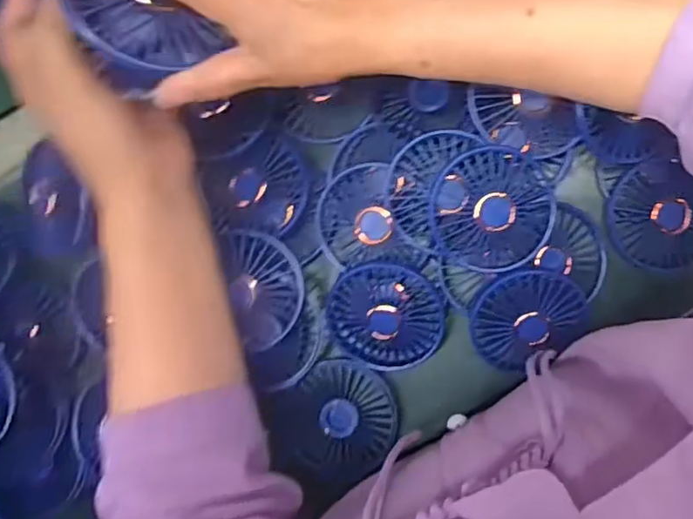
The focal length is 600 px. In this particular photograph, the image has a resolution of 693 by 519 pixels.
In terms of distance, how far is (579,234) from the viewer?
0.425m

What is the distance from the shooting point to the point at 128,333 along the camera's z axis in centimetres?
39.6

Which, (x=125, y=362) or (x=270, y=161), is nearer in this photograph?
(x=125, y=362)

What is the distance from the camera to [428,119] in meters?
0.430

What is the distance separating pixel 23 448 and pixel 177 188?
0.799ft

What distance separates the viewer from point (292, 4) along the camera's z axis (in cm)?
31.1

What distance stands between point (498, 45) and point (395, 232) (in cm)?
15.9

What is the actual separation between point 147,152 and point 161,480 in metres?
0.190

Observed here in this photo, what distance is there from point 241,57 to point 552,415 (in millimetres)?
247

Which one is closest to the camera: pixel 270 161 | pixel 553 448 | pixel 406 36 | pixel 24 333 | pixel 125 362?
pixel 553 448

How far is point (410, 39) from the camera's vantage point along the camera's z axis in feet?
1.029

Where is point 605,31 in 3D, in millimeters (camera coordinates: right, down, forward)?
(135, -120, 284)

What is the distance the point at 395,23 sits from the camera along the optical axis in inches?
12.31

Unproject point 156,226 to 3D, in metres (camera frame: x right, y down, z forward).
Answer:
(-0.104, -0.021, 0.386)

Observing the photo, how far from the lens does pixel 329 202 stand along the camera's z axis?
17.85 inches

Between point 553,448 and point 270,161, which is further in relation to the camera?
point 270,161

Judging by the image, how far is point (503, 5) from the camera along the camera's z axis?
29.6 centimetres

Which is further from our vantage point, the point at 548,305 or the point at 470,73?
the point at 548,305

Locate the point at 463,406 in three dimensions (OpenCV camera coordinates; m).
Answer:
(0.100, 0.120, 0.487)

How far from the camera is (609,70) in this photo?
0.290 metres

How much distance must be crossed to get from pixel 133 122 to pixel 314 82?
10.2 centimetres

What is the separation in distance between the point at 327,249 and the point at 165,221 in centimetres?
11.7

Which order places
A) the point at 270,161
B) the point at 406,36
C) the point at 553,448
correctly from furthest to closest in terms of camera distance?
the point at 270,161 → the point at 406,36 → the point at 553,448
